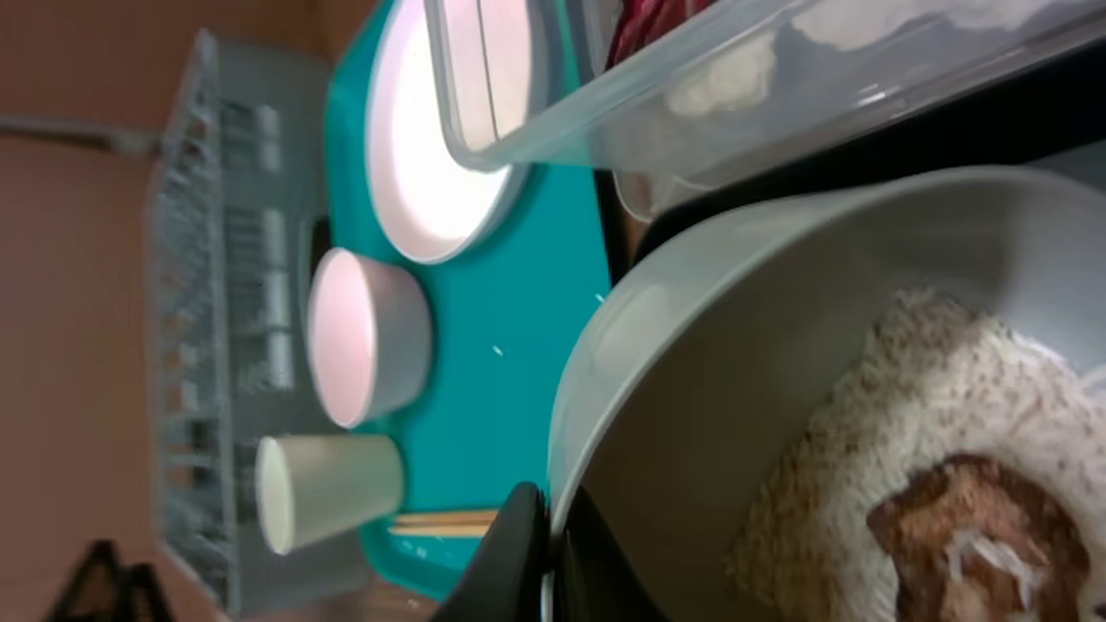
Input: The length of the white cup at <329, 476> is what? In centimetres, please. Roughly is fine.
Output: Approximately 10 centimetres.
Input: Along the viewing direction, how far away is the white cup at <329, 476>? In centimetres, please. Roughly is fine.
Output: It's 37 centimetres away.
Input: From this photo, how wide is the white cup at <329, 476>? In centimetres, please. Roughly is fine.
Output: Probably around 6 centimetres.
